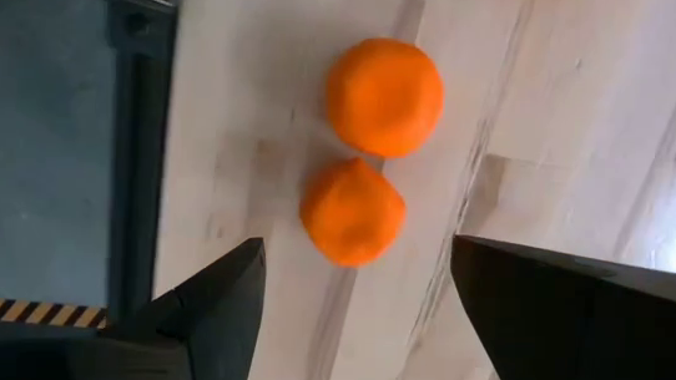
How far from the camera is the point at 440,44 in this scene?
167 mm

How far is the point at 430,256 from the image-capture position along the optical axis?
199mm

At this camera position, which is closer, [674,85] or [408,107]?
[408,107]

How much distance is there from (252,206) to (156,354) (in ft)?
0.439

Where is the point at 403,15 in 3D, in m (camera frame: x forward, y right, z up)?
(0.162, 0.026, 0.070)

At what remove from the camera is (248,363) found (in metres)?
0.090

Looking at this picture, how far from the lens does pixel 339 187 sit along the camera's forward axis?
15.9 centimetres

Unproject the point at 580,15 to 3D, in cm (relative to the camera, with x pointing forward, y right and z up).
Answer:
(16.9, 10.1, 7.3)

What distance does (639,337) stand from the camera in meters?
0.055

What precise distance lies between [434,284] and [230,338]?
14.7 centimetres

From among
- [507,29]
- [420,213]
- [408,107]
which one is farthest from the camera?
[420,213]

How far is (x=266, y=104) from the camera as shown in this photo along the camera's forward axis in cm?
16.8

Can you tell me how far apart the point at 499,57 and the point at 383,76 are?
6.2 cm

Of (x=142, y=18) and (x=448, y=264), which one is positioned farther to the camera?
(x=448, y=264)

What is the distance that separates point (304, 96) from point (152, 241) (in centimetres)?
9.7

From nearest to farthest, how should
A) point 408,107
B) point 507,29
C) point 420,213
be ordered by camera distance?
point 408,107
point 507,29
point 420,213

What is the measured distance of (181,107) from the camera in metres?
0.166

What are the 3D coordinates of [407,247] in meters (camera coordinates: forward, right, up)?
(0.196, 0.033, -0.027)

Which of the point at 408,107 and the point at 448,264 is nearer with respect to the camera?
the point at 408,107

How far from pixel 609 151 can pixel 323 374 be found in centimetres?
17.9

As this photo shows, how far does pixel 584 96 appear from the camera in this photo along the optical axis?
0.180 metres

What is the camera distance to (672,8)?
0.172m
